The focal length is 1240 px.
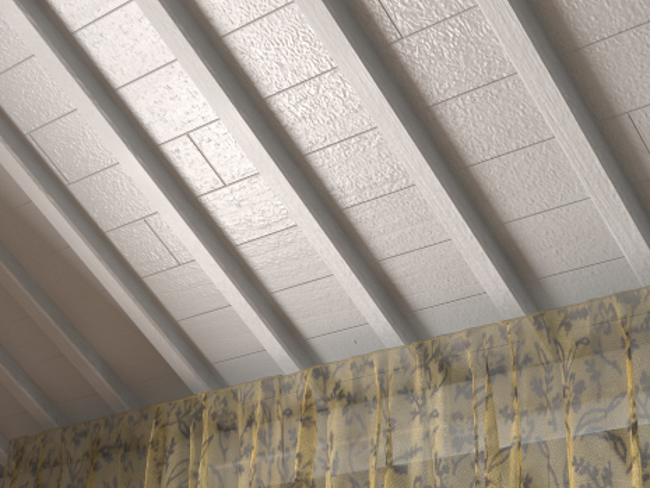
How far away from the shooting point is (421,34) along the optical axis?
3.19 meters

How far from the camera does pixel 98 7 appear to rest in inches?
138

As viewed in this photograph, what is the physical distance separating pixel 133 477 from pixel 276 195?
11141 millimetres

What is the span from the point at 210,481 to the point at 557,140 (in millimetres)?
11038

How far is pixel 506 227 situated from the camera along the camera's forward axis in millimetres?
3484

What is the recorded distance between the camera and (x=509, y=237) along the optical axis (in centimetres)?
350

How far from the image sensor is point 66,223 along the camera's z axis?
4029mm

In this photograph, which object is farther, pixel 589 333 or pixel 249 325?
pixel 589 333

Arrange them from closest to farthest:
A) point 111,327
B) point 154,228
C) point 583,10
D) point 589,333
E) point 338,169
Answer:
point 583,10, point 338,169, point 154,228, point 111,327, point 589,333

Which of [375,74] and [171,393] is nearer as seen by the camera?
[375,74]

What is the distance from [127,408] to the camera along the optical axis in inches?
180

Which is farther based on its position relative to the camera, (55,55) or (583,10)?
(55,55)

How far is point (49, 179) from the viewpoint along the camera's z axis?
13.1 ft

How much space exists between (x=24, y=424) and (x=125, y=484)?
9.66 m

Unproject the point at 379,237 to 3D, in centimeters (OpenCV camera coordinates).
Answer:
(16, -2, 367)

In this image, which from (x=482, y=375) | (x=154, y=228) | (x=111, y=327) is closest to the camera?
(x=154, y=228)

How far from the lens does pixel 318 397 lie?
1336cm

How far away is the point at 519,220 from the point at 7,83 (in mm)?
1605

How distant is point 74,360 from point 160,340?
1.44 ft

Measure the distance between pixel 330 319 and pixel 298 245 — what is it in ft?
0.99

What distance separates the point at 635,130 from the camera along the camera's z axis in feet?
10.3

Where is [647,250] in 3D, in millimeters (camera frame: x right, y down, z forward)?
(838, 21, 3284)

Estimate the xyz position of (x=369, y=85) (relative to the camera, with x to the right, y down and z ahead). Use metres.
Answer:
(0.11, -0.40, 3.26)
